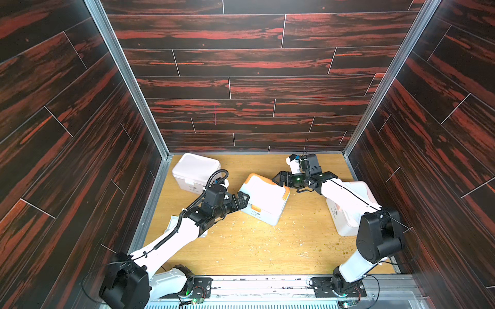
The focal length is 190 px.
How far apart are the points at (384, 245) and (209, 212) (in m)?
0.495
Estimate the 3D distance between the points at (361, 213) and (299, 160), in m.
0.297
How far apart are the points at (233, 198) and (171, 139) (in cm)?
69.3
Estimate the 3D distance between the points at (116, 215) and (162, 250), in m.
0.492
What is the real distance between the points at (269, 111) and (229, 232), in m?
0.647
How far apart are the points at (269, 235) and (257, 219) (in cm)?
9.5
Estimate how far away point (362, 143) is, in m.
1.092
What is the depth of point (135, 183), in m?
0.947
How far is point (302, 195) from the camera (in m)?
1.020
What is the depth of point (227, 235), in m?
0.895
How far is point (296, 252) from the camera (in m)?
0.844
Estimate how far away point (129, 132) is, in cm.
88.9
